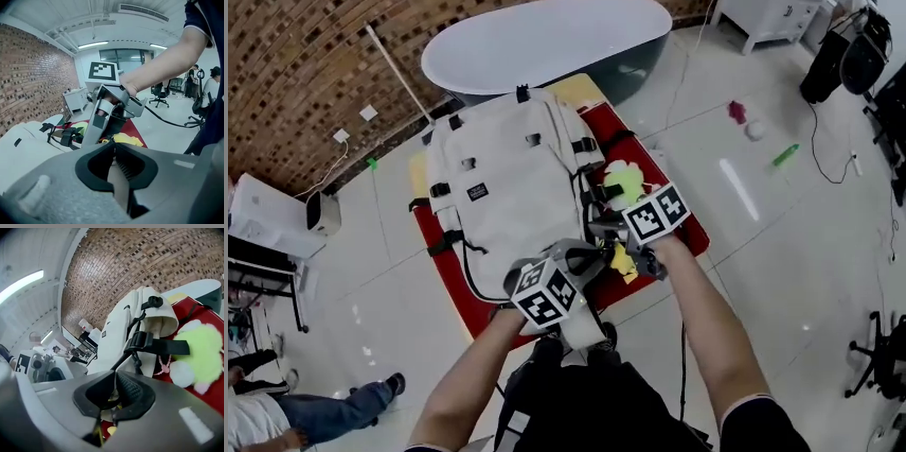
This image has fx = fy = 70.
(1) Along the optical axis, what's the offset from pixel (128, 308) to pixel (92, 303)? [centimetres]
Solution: ~128.7 cm.
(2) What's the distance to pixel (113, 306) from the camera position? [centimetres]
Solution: ~133.5 cm.
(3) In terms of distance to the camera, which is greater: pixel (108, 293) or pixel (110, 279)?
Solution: Pixel (108, 293).
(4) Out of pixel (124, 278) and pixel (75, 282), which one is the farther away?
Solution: Pixel (75, 282).
